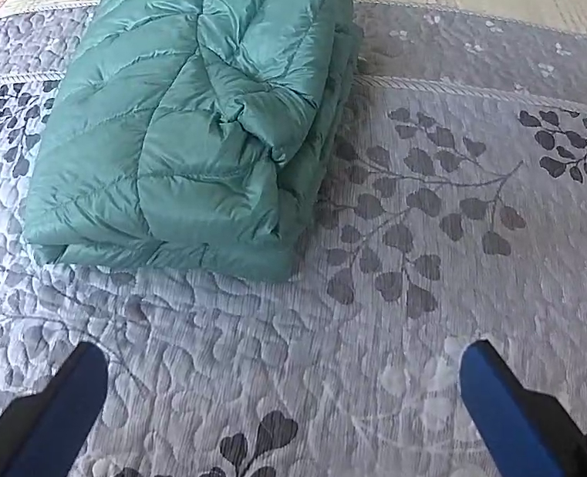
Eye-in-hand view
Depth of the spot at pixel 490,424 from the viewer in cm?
Around 10cm.
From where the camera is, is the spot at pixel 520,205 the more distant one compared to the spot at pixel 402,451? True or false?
true
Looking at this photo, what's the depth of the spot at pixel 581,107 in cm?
Approximately 43cm.
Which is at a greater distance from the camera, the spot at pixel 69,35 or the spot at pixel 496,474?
That's the spot at pixel 69,35.
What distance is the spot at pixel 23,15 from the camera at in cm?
Maybe 57cm.
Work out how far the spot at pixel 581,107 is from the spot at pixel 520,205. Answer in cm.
17cm
